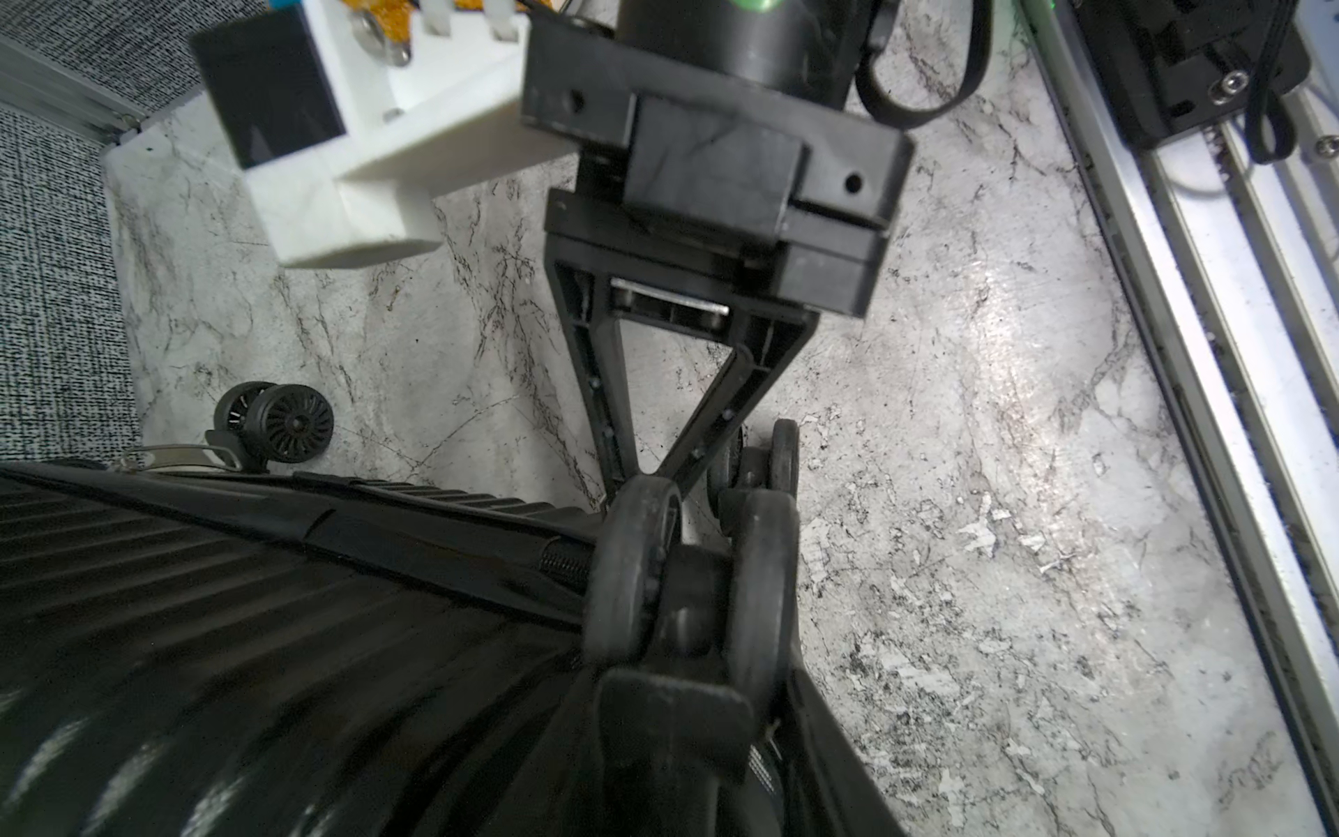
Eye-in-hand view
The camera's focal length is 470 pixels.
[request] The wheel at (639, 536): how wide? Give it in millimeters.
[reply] Something like 13 mm.
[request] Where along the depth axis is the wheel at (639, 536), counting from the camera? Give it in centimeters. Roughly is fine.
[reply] It's about 9 cm away.
